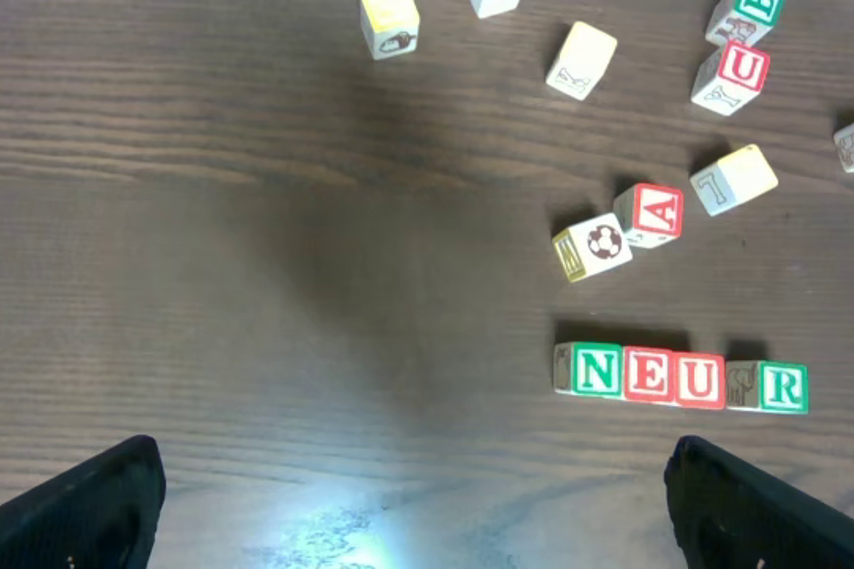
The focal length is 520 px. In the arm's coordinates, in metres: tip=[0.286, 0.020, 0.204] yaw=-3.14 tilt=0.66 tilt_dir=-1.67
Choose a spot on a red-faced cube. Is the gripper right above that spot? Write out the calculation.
Red-faced cube: at (650, 204)
Spot straight below the gripper: (377, 412)
Gap right in the picture ~ 0.159 m
Gap up in the picture ~ 0.123 m
Picture right, in the arm's axes = (cos(yaw), sin(yaw)) = (cos(-3.14), sin(-3.14)) = (-1.000, -0.002)
Picture up, in the arm's axes = (-sin(yaw), cos(yaw)) = (0.002, -1.000)
Move = gap right * picture right + gap up * picture up = 0.159 * (-1.000, -0.002) + 0.123 * (0.002, -1.000) = (-0.159, -0.123) m
Goal = tip + move = (0.286, 0.020) + (-0.159, -0.123) = (0.127, -0.103) m
Distance to move = sqrt((-0.159)**2 + (-0.123)**2) = 0.201 m
Lined up (within 0.02 m)? 0.201 >= 0.02, so no
